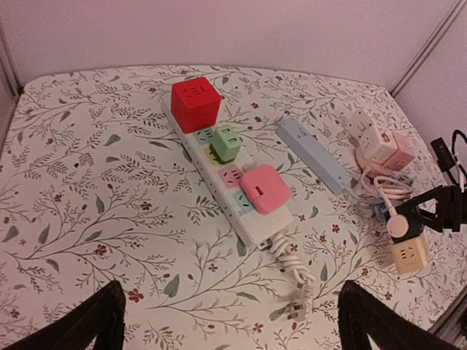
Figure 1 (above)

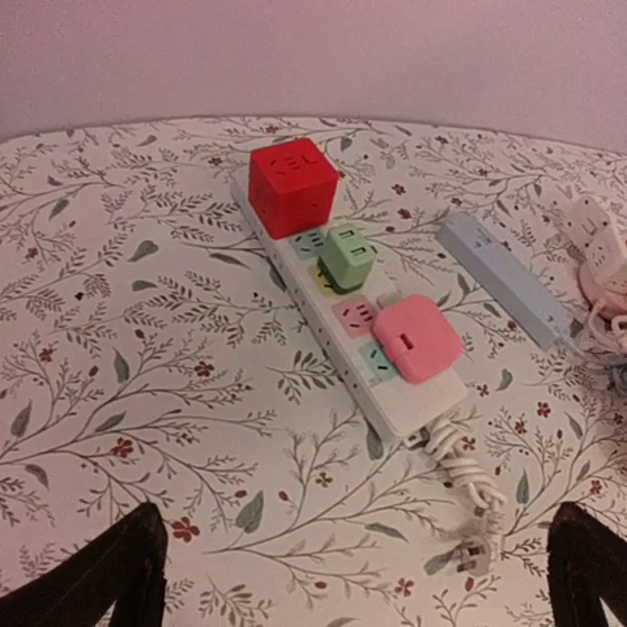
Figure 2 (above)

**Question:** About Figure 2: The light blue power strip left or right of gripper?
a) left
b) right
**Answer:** b) right

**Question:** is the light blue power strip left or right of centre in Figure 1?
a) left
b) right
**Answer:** b) right

